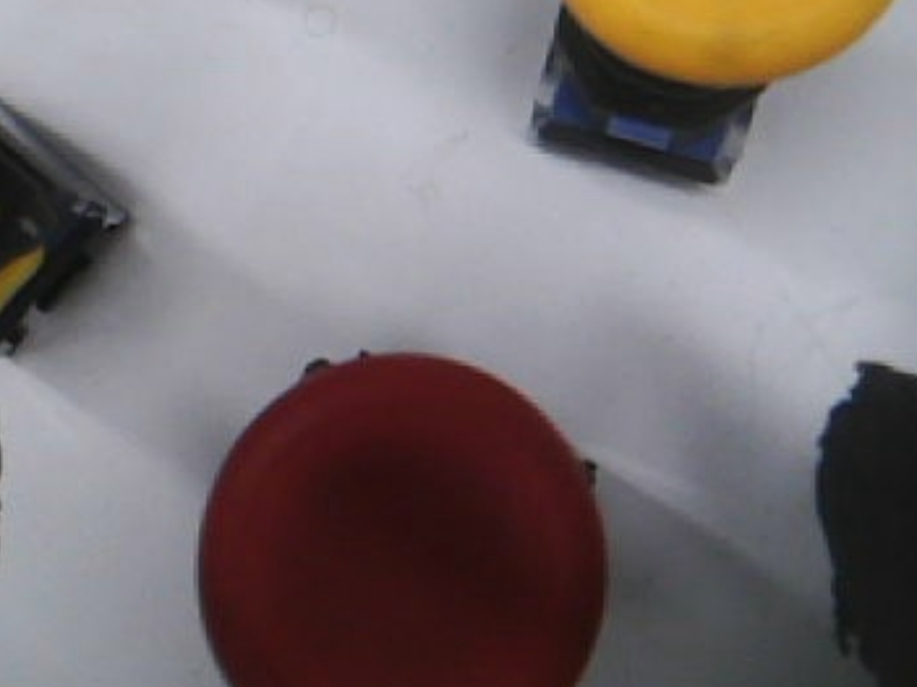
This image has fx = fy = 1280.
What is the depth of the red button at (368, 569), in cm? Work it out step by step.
Real size ≈ 3.8 cm
Endpoints: (199, 569), (604, 569)
Apparent size = 604 − 199 = 405 px
Depth = focal length × real size / apparent size = 1280 × 3.8 / 405 = 12.0 cm
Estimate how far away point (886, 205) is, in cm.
19.4
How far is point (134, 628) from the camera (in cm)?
19.1
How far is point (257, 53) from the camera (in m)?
0.20
